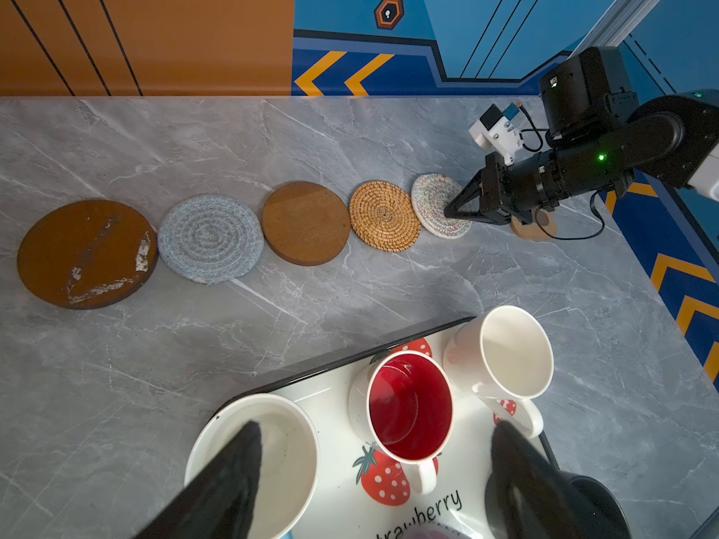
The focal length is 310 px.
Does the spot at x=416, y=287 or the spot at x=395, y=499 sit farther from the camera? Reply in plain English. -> Given the spot at x=416, y=287 and the spot at x=395, y=499, the farther one from the lens is the spot at x=416, y=287.
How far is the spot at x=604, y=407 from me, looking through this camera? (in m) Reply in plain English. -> From the look of it, the spot at x=604, y=407 is 0.408 m from the camera.
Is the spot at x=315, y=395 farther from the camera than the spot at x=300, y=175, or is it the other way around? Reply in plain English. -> When the spot at x=315, y=395 and the spot at x=300, y=175 are compared by camera distance, the farther is the spot at x=300, y=175.
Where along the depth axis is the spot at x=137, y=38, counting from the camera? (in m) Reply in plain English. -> In camera coordinates, the spot at x=137, y=38 has a depth of 0.379 m.
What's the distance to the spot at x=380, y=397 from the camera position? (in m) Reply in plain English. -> The spot at x=380, y=397 sits 0.337 m from the camera.
